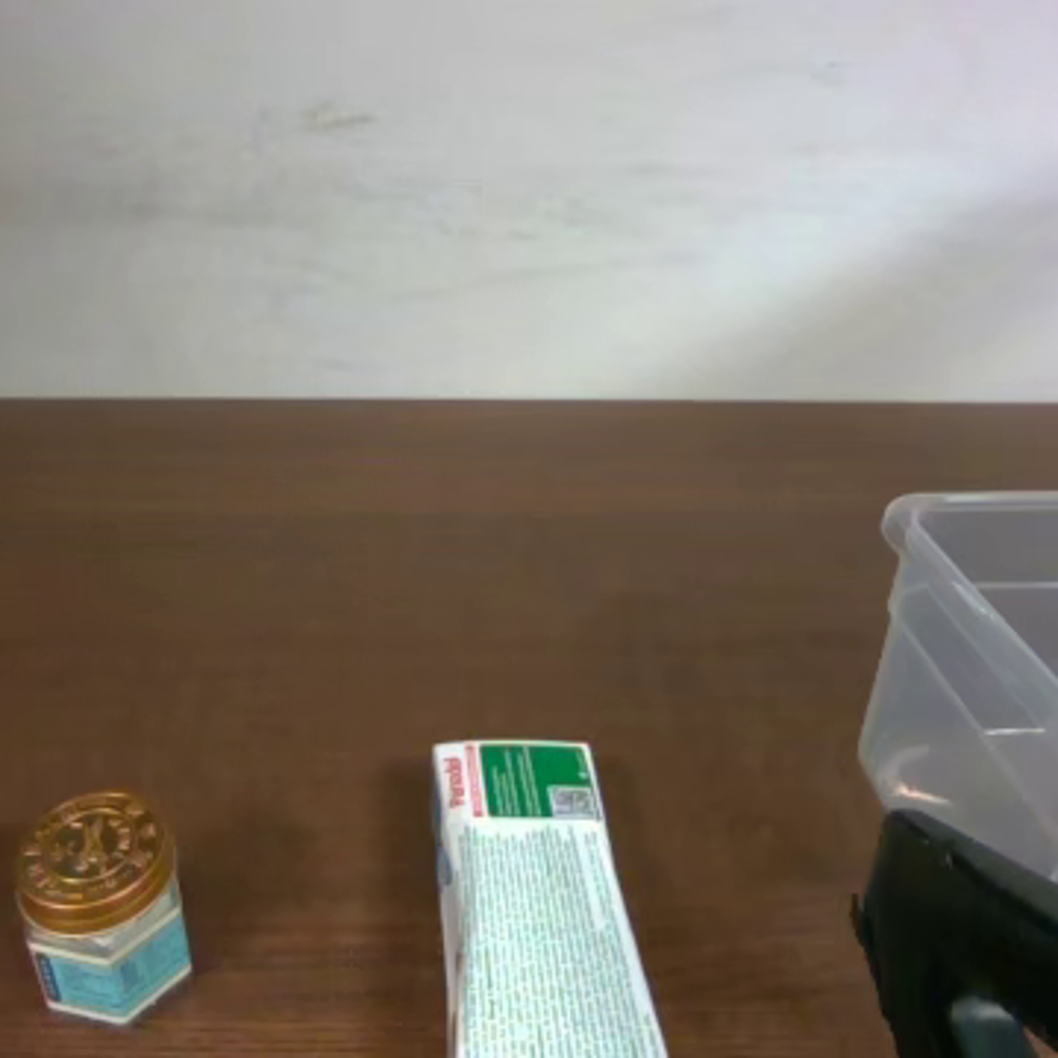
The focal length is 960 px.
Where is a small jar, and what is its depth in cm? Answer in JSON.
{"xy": [101, 900], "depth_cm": 23.5}
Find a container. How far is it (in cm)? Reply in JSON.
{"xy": [1053, 689], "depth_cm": 22.7}
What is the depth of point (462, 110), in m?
0.542
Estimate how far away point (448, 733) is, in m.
0.357
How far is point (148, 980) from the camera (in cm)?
25.2
